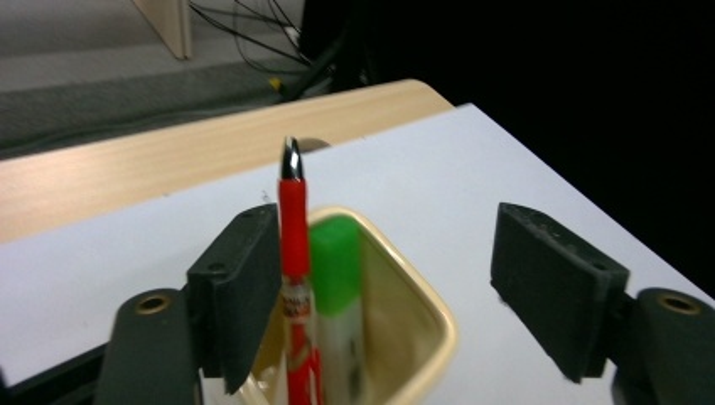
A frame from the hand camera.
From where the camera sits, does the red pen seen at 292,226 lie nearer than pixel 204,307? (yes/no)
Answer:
No.
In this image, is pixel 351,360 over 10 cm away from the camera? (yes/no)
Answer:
Yes.
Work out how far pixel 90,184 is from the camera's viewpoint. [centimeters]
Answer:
Around 29.5 cm.
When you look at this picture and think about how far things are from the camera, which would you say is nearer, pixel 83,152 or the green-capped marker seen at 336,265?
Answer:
Looks like the green-capped marker seen at 336,265.
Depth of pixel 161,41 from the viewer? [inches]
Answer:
Roughly 63.1 in from the viewpoint.
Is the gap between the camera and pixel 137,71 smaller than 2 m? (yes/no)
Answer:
Yes.
